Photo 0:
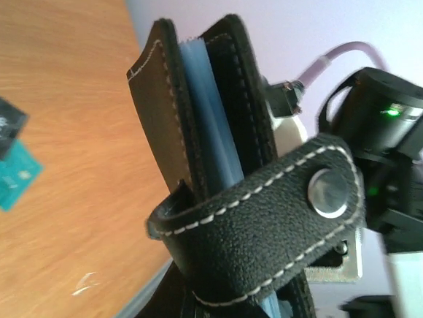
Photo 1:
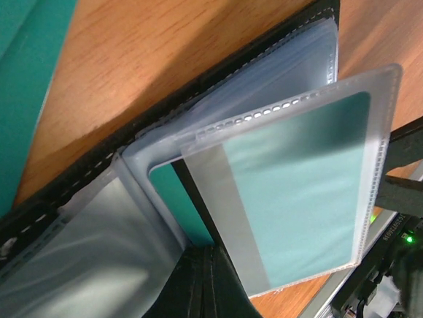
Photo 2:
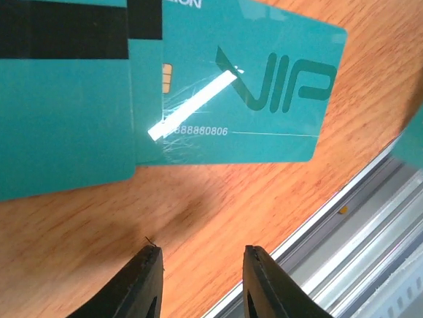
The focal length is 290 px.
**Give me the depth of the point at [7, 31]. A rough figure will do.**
around 62 mm

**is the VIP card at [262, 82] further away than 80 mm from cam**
yes

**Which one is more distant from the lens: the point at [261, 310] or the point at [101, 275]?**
the point at [101, 275]

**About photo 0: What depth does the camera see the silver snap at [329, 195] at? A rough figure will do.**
around 62 mm

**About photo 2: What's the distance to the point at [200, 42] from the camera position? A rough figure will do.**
around 84 mm

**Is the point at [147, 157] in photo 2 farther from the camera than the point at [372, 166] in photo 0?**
no

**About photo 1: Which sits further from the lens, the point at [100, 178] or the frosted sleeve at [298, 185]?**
the frosted sleeve at [298, 185]

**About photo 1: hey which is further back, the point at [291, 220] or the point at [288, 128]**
the point at [291, 220]

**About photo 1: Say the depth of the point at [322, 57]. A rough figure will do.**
around 82 mm

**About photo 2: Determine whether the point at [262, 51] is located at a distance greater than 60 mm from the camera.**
yes

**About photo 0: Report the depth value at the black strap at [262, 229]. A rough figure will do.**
around 58 mm

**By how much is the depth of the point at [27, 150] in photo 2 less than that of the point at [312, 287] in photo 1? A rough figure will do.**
145 mm

